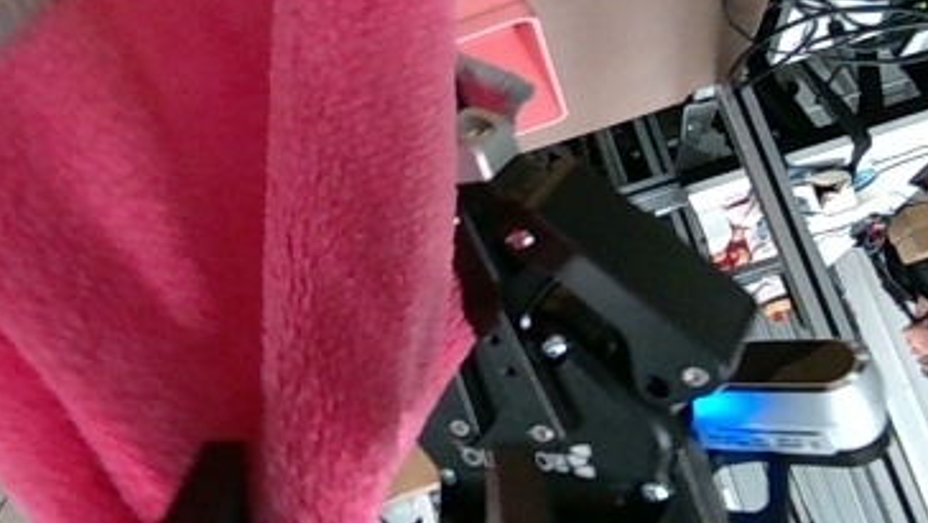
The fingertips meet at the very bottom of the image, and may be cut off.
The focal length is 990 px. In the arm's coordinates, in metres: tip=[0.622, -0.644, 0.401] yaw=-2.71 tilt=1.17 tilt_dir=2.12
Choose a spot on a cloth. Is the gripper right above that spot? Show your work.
Cloth: pixel (144, 223)
Spot straight below the gripper: (271, 106)
Gap right in the image ~ -0.025 m
Gap up in the image ~ 0.010 m, ignoring height (the point only appears below the landing spot because of the viewpoint)
Image right, in the arm's axes = (cos(yaw), sin(yaw)) = (cos(-2.71), sin(-2.71)) = (-0.908, -0.418)
Image up, in the arm's axes = (-sin(yaw), cos(yaw)) = (0.418, -0.908)
Move = gap right * image right + gap up * image up = -0.025 * (-0.908, -0.418) + 0.010 * (0.418, -0.908) = (0.027, 0.001) m
Target = tip + move = (0.622, -0.644) + (0.027, 0.001) = (0.649, -0.643) m
Length of the move = sqrt(0.027**2 + 0.001**2) = 0.027 m
Lined up (within 0.02 m)? 0.027 >= 0.02, so no
